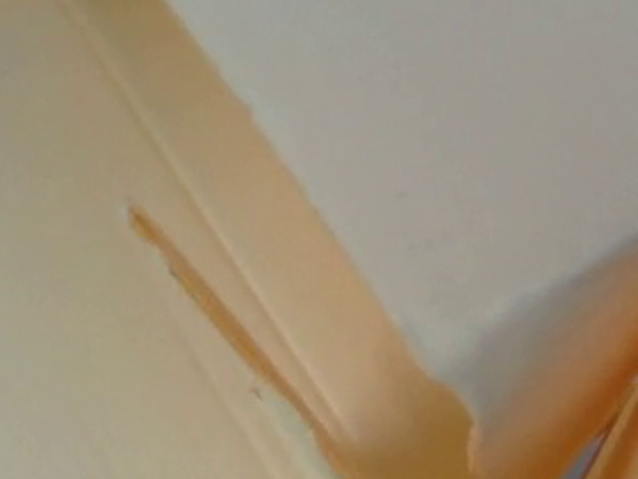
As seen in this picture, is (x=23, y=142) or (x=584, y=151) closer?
(x=584, y=151)

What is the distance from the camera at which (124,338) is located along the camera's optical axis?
18.7cm

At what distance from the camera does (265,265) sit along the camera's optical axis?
7.19 inches

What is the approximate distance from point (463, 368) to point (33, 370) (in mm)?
152

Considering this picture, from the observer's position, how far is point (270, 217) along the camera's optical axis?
0.186 m

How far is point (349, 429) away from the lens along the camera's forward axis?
0.171 metres

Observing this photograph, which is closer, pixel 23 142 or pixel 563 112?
pixel 563 112

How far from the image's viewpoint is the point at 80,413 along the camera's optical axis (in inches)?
7.26

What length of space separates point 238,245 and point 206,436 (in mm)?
38

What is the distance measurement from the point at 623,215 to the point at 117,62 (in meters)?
0.167

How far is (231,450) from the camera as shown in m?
0.176

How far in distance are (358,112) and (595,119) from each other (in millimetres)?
16

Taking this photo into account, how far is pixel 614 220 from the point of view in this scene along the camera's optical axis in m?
0.054

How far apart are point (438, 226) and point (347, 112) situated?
0.033 feet

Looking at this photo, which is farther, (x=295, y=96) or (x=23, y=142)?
(x=23, y=142)

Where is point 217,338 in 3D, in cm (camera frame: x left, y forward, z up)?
(1.9, 18.2, -1.9)

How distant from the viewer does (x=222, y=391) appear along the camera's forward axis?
17.9 centimetres

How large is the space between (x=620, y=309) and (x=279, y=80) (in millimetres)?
28

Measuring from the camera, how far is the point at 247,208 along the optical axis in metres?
0.187

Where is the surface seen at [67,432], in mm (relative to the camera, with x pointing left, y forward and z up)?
(48, 184, -37)

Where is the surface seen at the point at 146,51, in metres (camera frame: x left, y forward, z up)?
(0.037, 0.203, 0.041)
